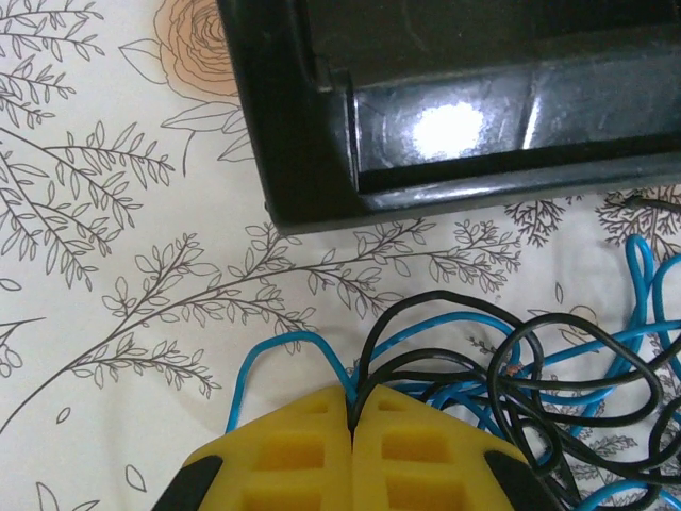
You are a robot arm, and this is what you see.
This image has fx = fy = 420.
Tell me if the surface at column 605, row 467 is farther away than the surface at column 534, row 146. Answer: Yep
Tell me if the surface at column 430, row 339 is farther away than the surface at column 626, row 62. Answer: Yep
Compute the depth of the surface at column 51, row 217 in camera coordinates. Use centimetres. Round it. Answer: About 10 cm
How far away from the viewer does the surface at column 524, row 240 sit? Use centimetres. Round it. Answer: About 10 cm
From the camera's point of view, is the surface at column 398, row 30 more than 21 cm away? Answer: Nope
